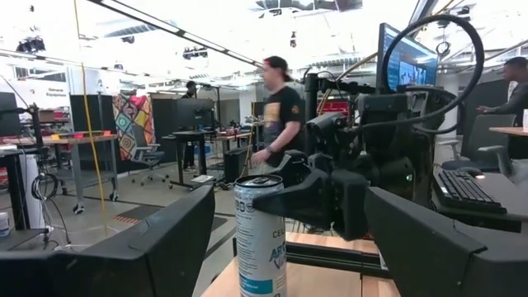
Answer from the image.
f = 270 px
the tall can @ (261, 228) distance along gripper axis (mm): 139
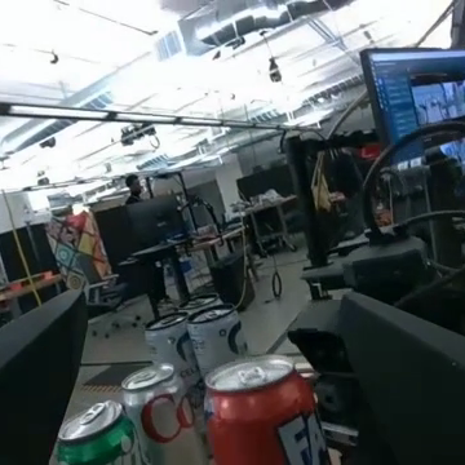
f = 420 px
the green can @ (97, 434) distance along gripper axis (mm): 154
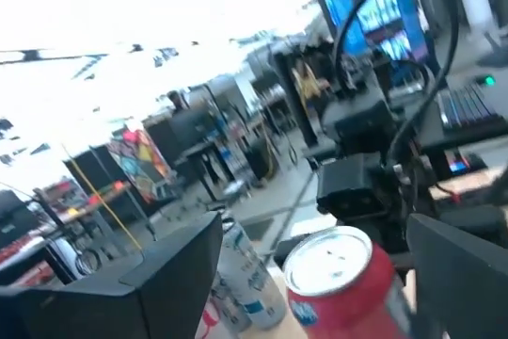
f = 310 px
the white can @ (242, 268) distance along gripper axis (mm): 231
